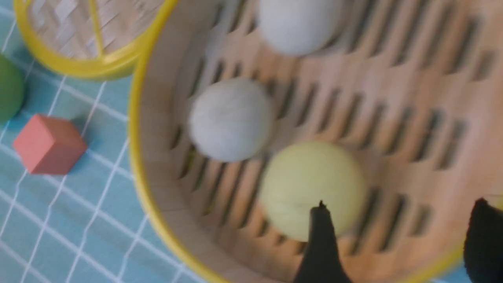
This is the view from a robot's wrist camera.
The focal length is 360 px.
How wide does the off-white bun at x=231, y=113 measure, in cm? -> Close to 4.9 cm.
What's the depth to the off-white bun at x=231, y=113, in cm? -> The depth is 19.7 cm.
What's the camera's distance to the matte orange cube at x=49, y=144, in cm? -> That's 29.9 cm.
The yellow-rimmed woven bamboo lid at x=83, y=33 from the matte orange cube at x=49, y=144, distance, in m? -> Approximately 0.100 m.
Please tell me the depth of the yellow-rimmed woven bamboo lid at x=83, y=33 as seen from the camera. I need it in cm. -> About 31.1 cm from the camera.
